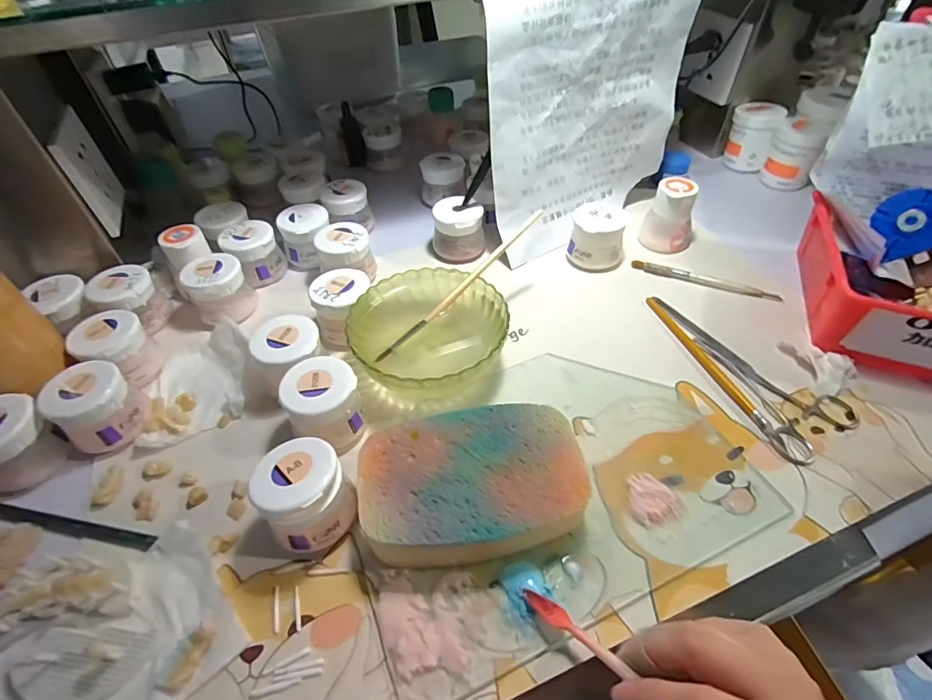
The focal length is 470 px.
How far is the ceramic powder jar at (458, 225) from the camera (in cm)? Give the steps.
Edges: (457, 195), (457, 264)
Physical size parallel to the image plane ≈ 7.0 cm
Size in the image = 264 − 195 = 69 px
Distance = focal length × physical size / size in the image = 470 × 7.0 / 69 = 47.7 cm
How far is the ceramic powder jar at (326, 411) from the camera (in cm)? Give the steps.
Edges: (338, 358), (338, 454)
Physical size parallel to the image plane ≈ 6.8 cm
Size in the image = 454 − 358 = 96 px
Distance = focal length × physical size / size in the image = 470 × 6.8 / 96 = 33.3 cm
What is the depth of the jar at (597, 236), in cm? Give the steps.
Edges: (597, 201), (597, 272)
Physical size parallel to the image plane ≈ 7.0 cm
Size in the image = 272 − 201 = 71 px
Distance = focal length × physical size / size in the image = 470 × 7.0 / 71 = 46.3 cm
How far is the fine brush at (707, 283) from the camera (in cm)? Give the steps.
Edges: (631, 263), (783, 299)
Physical size parallel to the image plane ≈ 15.0 cm
Size in the image = √((783 − 631)² + (299 − 263)²) = 156 px
Distance = focal length × physical size / size in the image = 470 × 15.0 / 156 = 45.2 cm
